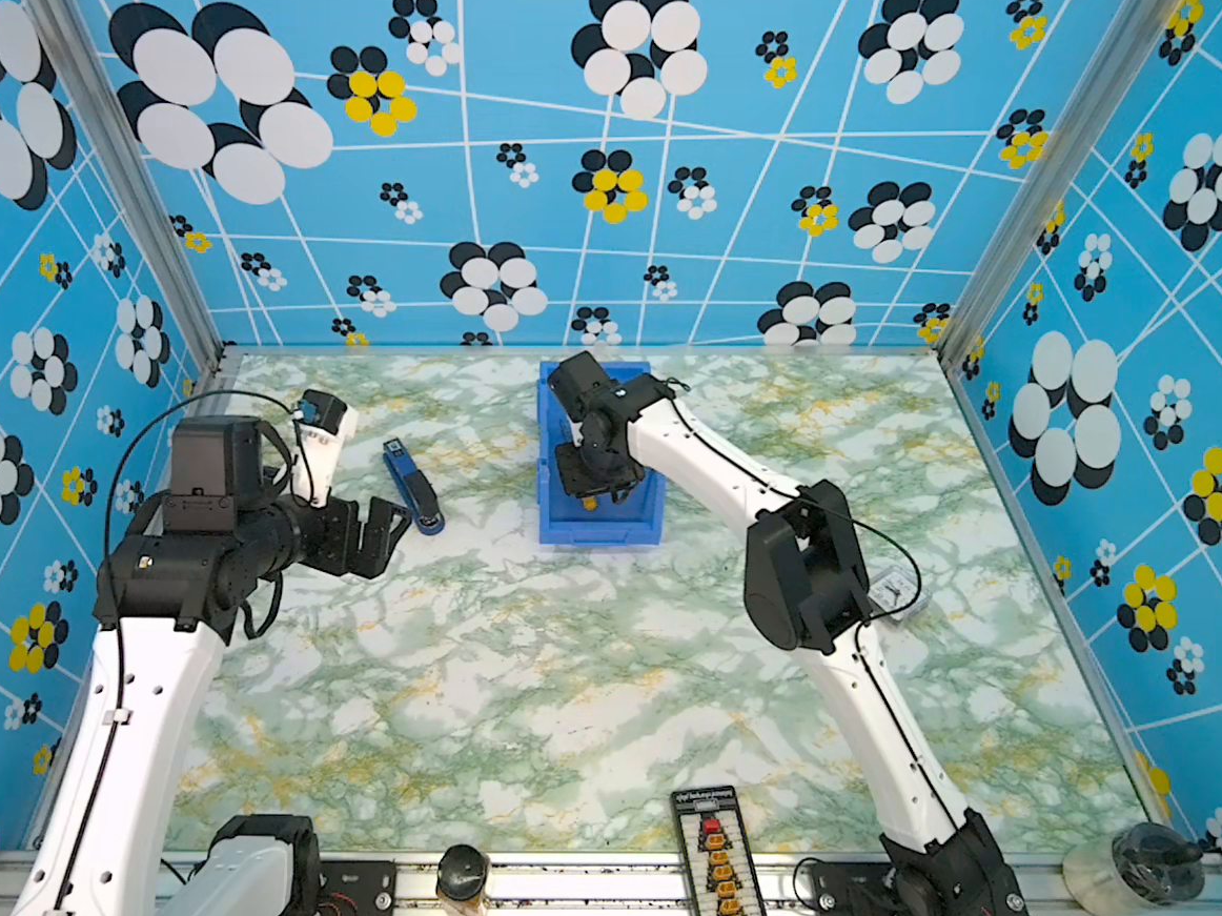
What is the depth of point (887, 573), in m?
0.958
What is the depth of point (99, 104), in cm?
92.3
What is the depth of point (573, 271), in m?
1.162
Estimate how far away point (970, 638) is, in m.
0.919
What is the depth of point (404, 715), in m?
0.875
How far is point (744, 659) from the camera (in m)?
0.906
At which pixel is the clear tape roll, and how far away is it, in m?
(1132, 870), 0.674 m
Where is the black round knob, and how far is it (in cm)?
(463, 872), 68.0 cm
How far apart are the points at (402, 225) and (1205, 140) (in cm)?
92.5
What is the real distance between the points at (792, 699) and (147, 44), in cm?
105.4
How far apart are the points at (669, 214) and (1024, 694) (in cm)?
73.1
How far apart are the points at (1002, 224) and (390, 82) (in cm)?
84.8
